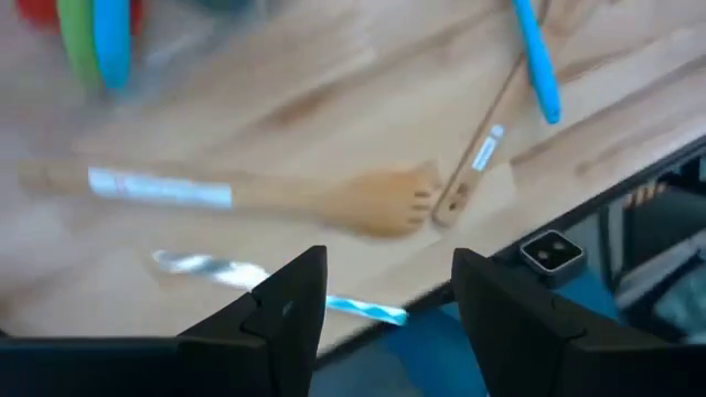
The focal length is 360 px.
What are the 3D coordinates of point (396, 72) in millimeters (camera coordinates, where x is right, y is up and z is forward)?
(31, 98, 271)

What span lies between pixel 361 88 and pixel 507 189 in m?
0.18

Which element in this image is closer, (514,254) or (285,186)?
(285,186)

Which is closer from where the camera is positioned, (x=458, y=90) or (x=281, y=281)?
(x=281, y=281)

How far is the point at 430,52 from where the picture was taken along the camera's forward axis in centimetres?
27.3

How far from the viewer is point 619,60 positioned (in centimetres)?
32.5

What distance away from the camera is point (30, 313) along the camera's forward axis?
0.841 feet

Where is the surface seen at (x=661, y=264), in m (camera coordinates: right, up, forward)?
(1.639, -0.336, 1.891)

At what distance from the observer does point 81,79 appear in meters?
0.21

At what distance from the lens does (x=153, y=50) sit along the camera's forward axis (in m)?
0.22

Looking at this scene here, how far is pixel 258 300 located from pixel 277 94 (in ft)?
0.68

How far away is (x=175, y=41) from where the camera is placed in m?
0.22

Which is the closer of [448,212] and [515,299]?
[515,299]

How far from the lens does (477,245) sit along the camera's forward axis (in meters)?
0.36

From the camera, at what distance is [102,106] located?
0.22m

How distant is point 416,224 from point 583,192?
19.7 centimetres

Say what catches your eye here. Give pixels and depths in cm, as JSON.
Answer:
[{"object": "small knife", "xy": [235, 272], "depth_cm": 29.2}, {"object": "wooden fork", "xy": [364, 201], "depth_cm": 29.6}]

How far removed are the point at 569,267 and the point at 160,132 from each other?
362 millimetres
